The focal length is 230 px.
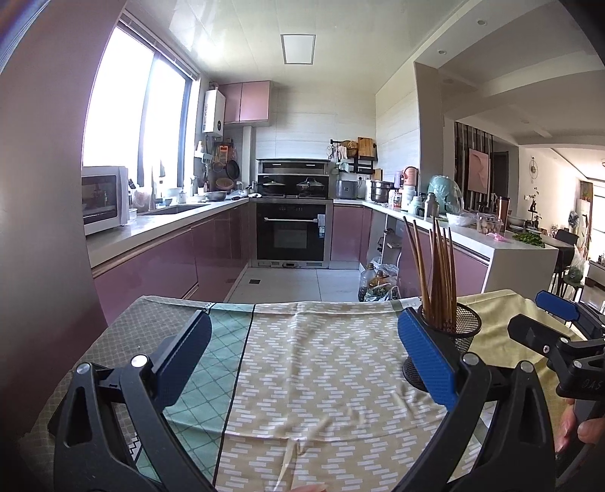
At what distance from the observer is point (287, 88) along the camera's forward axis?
8.495 feet

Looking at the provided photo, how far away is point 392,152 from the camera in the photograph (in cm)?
230.4

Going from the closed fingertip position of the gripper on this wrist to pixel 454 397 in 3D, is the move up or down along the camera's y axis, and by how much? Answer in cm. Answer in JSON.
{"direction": "down", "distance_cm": 1.6}

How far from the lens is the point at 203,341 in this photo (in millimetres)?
96

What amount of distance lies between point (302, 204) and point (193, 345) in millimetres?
2434

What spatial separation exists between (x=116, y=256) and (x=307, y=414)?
692mm

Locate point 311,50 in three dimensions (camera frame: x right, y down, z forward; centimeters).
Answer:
(7.2, -184.9, 164.1)

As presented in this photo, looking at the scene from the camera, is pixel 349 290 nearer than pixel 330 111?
Yes

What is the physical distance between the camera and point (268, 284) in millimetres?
2227

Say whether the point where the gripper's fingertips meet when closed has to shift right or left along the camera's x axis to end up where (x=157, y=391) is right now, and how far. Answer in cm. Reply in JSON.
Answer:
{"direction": "left", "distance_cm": 5.0}

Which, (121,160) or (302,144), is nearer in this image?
(121,160)

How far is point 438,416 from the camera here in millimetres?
182

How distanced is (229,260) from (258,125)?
6.031 feet

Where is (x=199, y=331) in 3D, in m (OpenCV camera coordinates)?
(-0.048, 0.040, 0.094)

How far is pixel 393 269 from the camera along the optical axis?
68.07 inches

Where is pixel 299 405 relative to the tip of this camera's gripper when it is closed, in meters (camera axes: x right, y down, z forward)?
(-0.005, 0.150, 0.093)

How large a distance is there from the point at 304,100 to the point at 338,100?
0.46 m

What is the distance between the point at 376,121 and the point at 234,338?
10.388ft

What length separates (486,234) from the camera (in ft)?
2.74

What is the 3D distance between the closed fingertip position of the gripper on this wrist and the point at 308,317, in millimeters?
289

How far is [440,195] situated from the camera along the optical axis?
5.060 ft

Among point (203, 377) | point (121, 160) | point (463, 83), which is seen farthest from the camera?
point (463, 83)

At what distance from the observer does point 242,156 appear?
2798 millimetres

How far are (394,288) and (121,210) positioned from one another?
156.7 centimetres

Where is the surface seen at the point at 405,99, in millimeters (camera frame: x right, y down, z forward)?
(994, -1431, 1811)

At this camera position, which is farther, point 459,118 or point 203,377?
point 459,118

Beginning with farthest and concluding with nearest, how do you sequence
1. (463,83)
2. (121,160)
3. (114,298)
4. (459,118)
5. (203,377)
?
(459,118), (463,83), (121,160), (114,298), (203,377)
